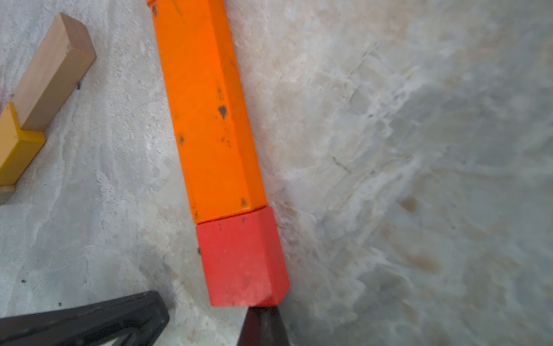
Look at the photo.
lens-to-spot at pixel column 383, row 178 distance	8 centimeters
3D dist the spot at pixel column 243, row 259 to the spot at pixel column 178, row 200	5 centimeters
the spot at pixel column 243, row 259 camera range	9 centimeters
